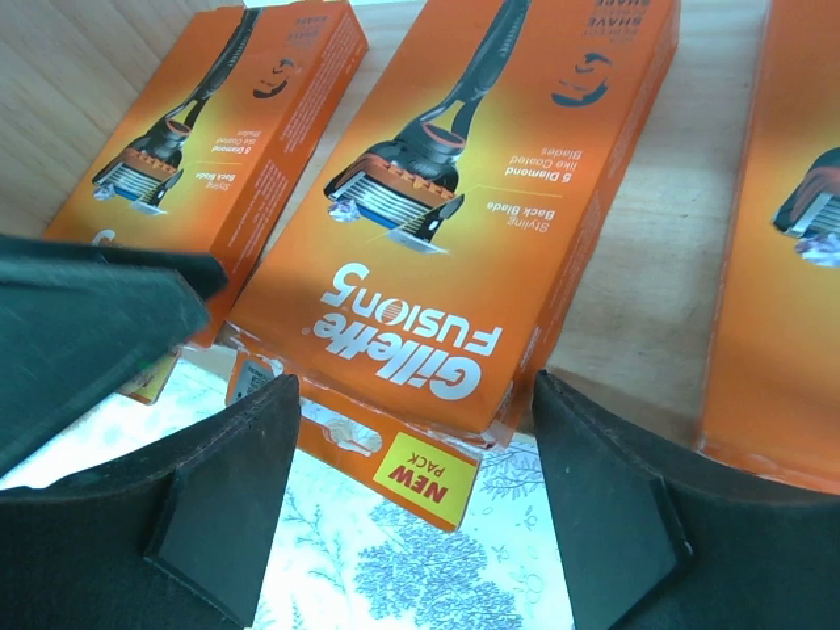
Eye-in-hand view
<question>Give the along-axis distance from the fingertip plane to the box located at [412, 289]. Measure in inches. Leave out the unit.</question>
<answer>1.1</answer>
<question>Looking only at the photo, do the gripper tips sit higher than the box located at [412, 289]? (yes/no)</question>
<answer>no</answer>
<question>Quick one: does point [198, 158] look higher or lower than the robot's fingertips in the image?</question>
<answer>higher</answer>
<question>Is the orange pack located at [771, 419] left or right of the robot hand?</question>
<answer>right</answer>
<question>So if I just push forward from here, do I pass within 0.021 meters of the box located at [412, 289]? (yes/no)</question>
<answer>yes</answer>
